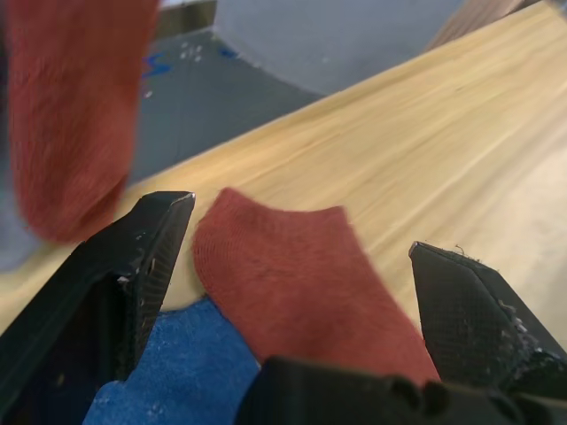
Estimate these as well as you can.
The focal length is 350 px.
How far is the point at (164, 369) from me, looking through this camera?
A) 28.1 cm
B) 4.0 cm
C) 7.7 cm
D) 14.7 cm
D

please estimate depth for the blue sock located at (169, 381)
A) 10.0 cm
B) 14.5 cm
B

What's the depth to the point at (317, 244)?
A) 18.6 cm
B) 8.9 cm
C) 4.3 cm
A

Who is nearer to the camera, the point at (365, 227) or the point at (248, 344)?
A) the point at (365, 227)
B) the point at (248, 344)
B

